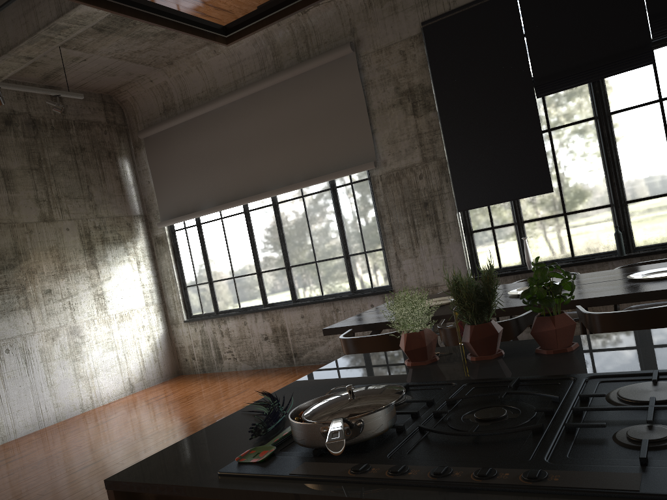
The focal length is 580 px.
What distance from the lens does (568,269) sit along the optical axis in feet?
22.9

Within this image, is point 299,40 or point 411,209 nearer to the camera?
point 411,209

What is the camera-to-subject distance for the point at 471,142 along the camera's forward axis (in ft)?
24.3

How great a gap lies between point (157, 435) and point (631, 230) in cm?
600

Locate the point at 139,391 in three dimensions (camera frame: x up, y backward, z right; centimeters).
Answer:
(-211, -990, -332)

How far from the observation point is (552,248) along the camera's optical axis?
716 cm

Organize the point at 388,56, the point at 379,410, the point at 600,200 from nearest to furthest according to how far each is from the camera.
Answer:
the point at 379,410
the point at 600,200
the point at 388,56

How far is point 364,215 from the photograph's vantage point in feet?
27.7

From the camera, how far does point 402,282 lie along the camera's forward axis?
8.16 metres

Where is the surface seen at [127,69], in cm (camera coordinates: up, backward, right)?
(324, -939, -334)

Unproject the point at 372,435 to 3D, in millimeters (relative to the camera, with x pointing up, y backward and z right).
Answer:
(-382, -1322, 89)

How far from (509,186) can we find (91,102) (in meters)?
7.22

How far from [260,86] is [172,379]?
5368 mm

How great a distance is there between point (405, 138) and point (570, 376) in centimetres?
666

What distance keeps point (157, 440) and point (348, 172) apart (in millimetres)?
4317

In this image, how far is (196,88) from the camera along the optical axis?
9657mm

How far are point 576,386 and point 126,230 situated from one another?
982cm

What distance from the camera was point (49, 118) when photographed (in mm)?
9295

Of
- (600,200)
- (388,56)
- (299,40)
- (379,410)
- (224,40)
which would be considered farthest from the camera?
(299,40)

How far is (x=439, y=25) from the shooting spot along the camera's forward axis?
743cm

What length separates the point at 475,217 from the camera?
760 cm

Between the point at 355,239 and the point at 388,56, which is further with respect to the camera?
the point at 355,239

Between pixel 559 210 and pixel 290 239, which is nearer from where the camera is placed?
pixel 559 210
